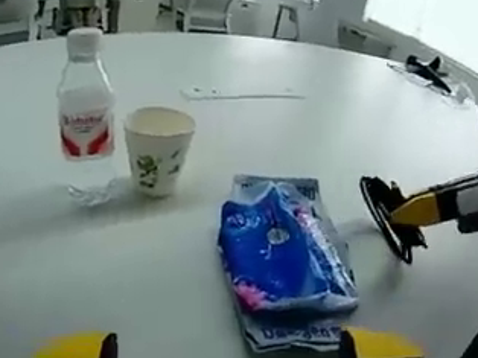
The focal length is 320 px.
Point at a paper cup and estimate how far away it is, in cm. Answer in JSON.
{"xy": [166, 139], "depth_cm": 29.6}
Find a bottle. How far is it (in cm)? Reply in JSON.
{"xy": [86, 96], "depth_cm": 24.5}
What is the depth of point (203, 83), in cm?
65.0
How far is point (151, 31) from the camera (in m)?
2.912
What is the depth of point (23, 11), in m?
1.786
